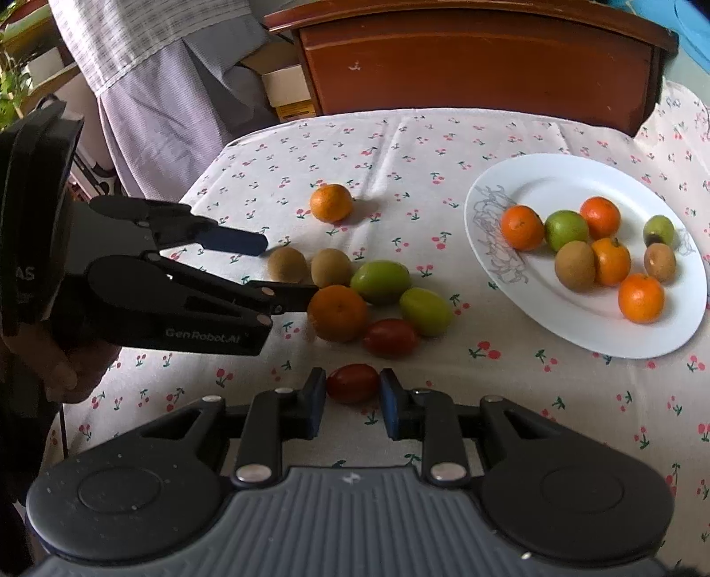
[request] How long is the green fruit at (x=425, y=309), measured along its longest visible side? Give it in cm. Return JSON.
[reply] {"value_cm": 3.1}
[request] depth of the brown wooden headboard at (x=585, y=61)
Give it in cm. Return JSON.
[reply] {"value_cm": 22.2}
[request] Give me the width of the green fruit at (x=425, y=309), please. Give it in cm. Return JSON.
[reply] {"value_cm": 2.1}
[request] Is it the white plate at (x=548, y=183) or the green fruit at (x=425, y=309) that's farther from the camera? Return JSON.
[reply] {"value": "white plate"}
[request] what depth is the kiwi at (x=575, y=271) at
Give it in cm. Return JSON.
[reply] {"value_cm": 16.0}
